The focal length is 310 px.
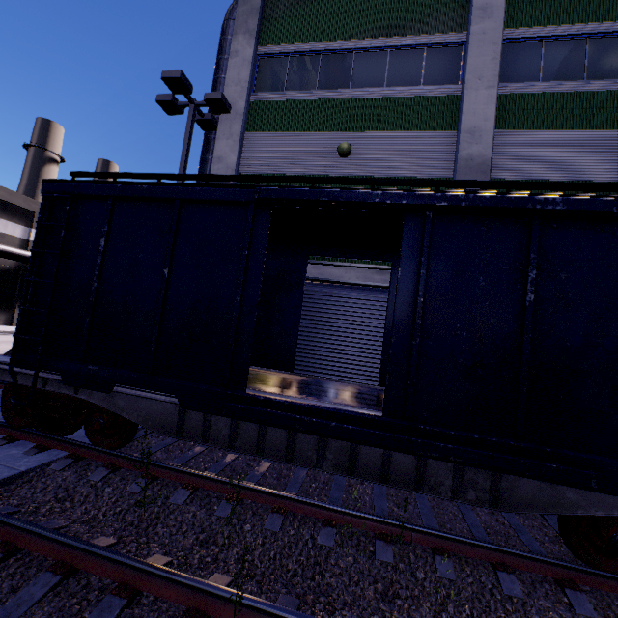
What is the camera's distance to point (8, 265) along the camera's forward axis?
83.4 ft

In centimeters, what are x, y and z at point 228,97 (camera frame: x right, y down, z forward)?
(-286, -752, 1097)

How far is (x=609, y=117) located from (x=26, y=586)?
14880 mm

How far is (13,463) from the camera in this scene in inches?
197

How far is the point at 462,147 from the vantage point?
9.20 m

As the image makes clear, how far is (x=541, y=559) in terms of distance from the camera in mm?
3996

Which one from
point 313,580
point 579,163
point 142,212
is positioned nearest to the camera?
point 313,580

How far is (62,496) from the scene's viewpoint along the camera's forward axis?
4516 millimetres

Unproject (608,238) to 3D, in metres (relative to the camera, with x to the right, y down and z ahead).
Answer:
(3.79, -0.89, 3.91)

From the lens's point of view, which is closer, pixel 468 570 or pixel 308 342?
pixel 468 570

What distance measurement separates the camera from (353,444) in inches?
172

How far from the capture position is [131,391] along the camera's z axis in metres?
5.07

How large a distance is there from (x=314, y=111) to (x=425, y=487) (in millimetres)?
11175

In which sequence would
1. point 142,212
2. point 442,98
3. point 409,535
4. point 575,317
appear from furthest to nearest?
point 442,98
point 142,212
point 409,535
point 575,317

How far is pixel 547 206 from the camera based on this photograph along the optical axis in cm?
393

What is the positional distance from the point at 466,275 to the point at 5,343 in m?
25.0

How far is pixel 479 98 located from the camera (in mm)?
9242

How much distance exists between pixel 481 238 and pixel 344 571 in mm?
4604

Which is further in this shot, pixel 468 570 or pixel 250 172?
pixel 250 172

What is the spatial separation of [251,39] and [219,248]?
34.7ft

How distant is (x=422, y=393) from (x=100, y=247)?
573 cm

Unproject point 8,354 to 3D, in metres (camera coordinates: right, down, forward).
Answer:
(-6.05, 0.92, 6.21)
